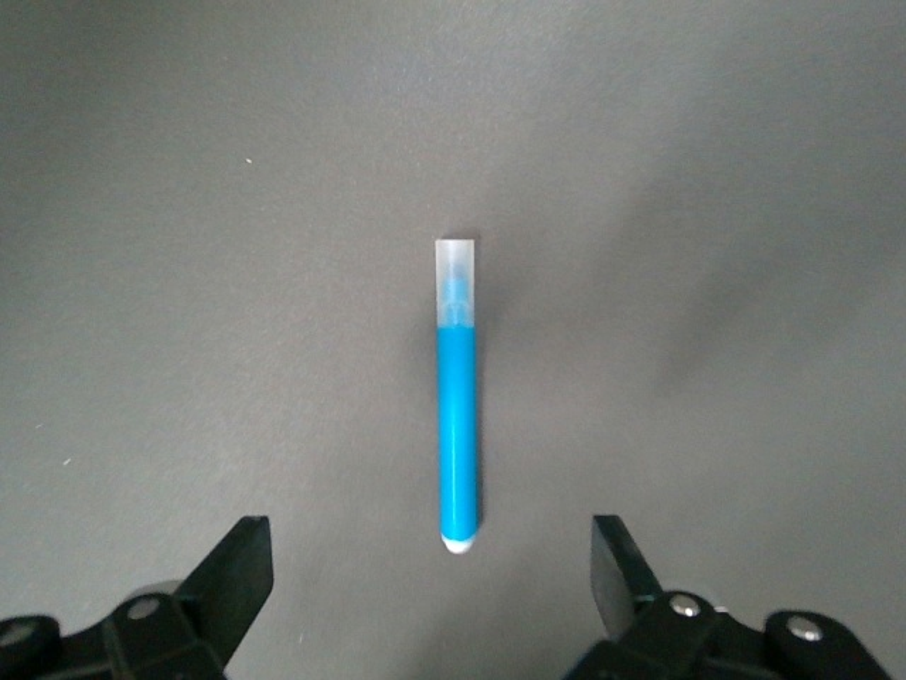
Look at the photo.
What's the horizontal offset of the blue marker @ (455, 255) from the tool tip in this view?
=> 1.1 cm right
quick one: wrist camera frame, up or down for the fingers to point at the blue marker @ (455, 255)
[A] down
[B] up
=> B
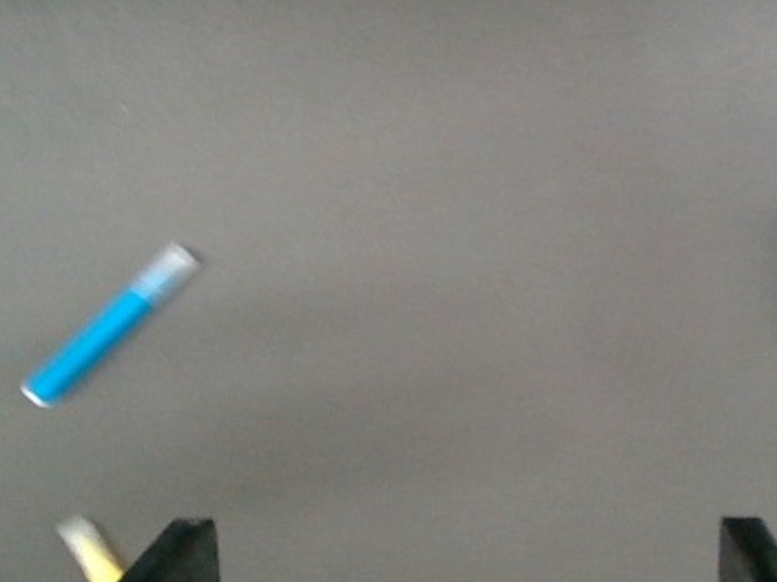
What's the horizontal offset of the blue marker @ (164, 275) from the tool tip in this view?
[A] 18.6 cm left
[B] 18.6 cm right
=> A
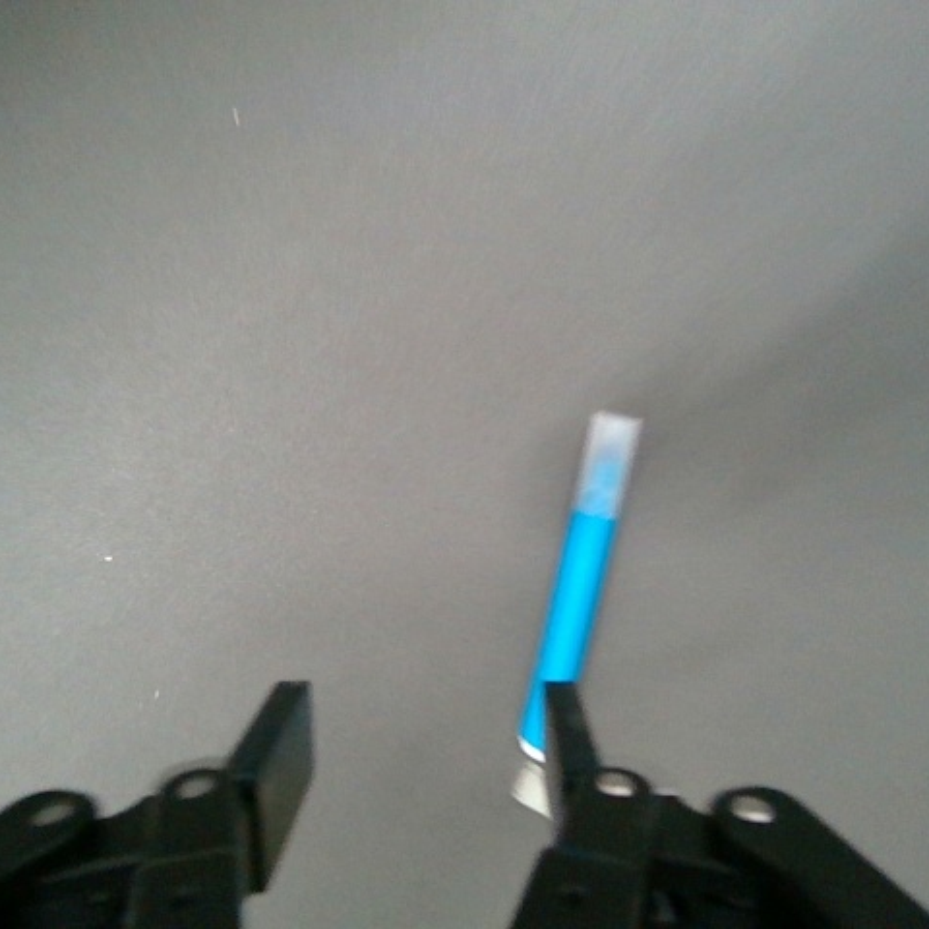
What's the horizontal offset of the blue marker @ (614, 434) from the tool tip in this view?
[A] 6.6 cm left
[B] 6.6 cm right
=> B
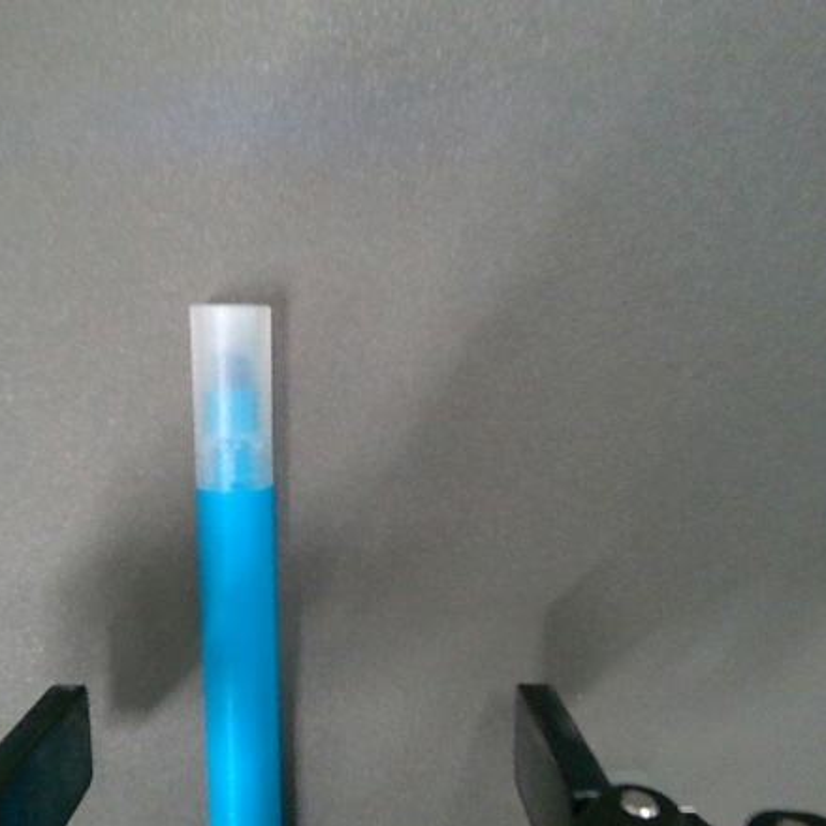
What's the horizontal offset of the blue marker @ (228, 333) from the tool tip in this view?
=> 0.9 cm left
